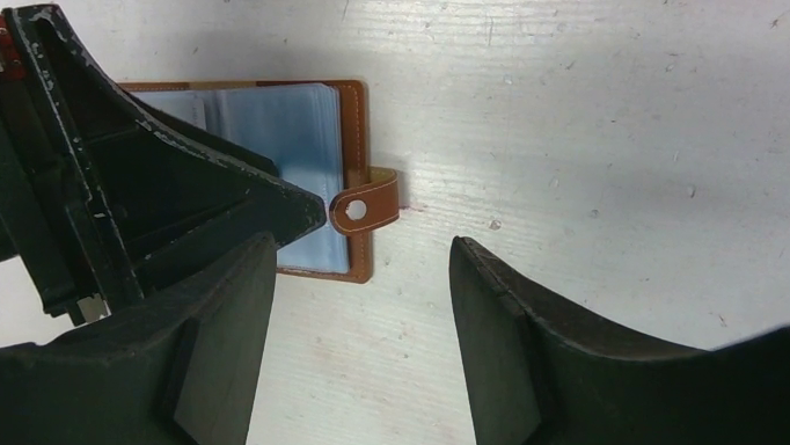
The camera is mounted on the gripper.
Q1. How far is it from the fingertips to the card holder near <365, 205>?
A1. 78 mm

